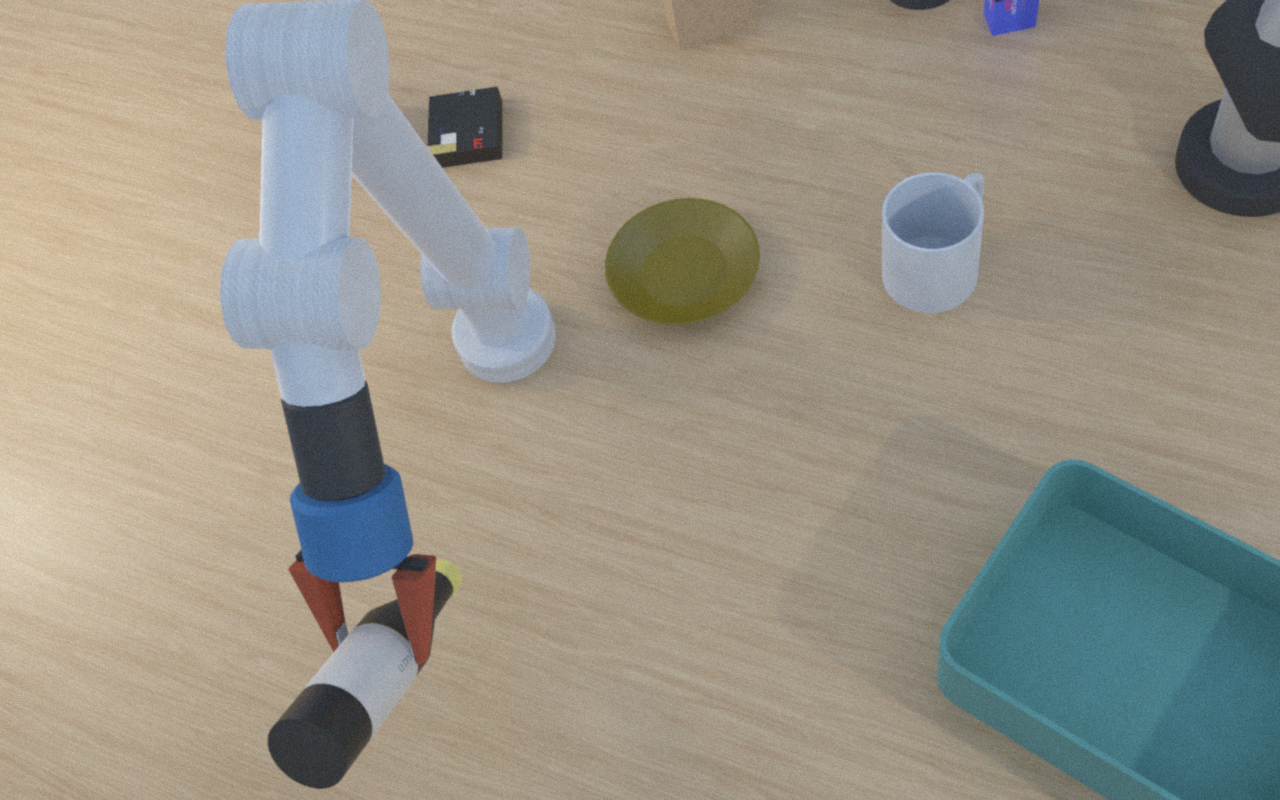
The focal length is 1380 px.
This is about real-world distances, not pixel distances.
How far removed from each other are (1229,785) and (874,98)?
76.4cm

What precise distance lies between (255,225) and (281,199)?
2.108 ft

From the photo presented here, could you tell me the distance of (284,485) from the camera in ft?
4.34

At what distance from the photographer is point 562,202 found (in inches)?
57.09

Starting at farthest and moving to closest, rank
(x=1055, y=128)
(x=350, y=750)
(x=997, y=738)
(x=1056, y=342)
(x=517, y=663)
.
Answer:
(x=1055, y=128)
(x=1056, y=342)
(x=517, y=663)
(x=997, y=738)
(x=350, y=750)

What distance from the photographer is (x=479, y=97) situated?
4.965 feet

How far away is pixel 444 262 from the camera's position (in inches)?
46.08

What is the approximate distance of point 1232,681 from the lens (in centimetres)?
109.2

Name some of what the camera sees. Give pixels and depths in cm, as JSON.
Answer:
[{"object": "plate", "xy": [682, 261], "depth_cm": 138.2}, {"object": "mug", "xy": [932, 225], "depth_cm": 133.6}]

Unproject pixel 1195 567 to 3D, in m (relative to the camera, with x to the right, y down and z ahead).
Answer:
(0.460, 0.139, 1.138)

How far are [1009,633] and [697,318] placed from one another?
414mm

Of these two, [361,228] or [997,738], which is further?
[361,228]

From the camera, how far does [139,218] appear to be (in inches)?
60.25

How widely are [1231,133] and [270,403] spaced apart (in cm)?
95.5

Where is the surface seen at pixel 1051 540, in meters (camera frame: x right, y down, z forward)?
(0.352, 0.120, 1.175)

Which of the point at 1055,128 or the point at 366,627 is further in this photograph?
the point at 1055,128

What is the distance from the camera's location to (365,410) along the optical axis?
0.95 metres

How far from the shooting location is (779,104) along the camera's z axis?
4.835ft
